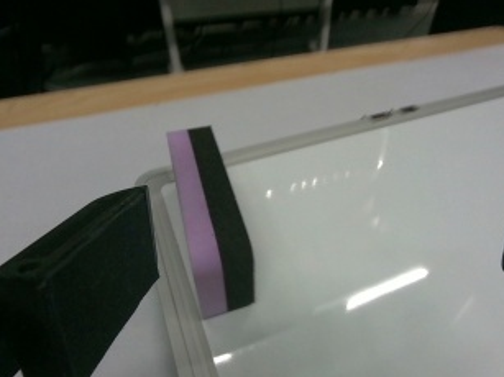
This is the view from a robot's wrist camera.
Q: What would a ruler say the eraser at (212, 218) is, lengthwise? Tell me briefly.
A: Maybe 109 millimeters.
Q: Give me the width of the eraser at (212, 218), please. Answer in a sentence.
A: I'd say 25 millimeters.
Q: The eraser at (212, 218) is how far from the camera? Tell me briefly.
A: Estimated at 168 millimeters.
